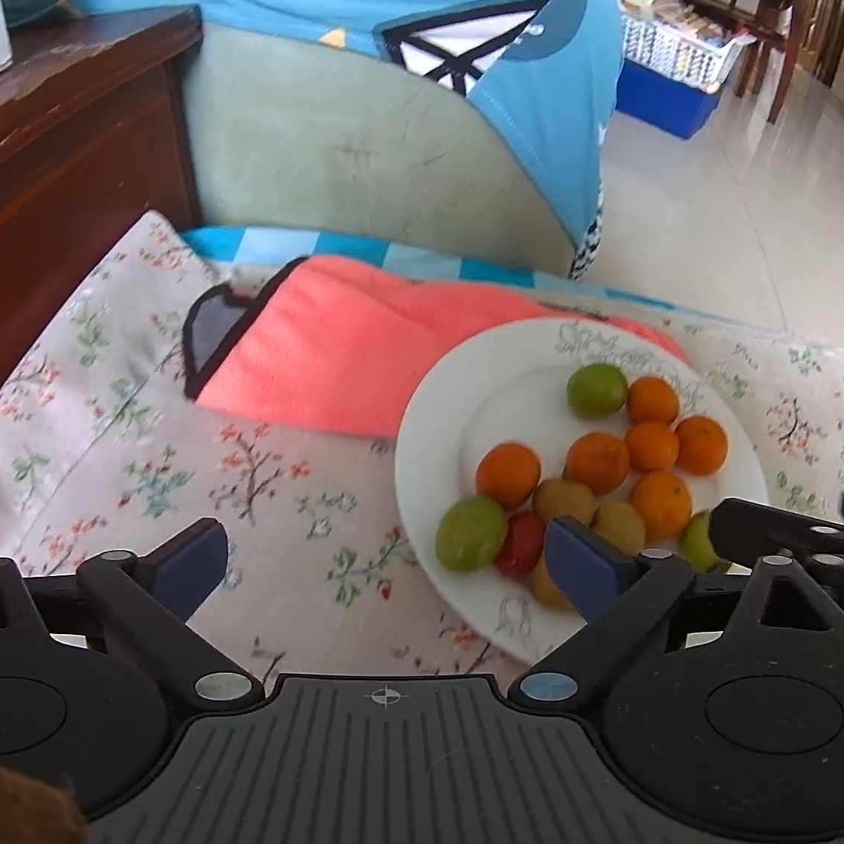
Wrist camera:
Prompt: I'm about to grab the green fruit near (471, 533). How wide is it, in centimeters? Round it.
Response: Maybe 3 centimeters.

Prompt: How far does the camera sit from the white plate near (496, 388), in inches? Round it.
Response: Close to 12 inches.

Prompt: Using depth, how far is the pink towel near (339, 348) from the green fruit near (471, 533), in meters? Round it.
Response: Around 0.13 meters, point to point.

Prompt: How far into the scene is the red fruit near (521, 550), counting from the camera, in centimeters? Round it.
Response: 23 centimeters, roughly.

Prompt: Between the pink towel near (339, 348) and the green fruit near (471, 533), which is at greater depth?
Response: The pink towel is the farther one.

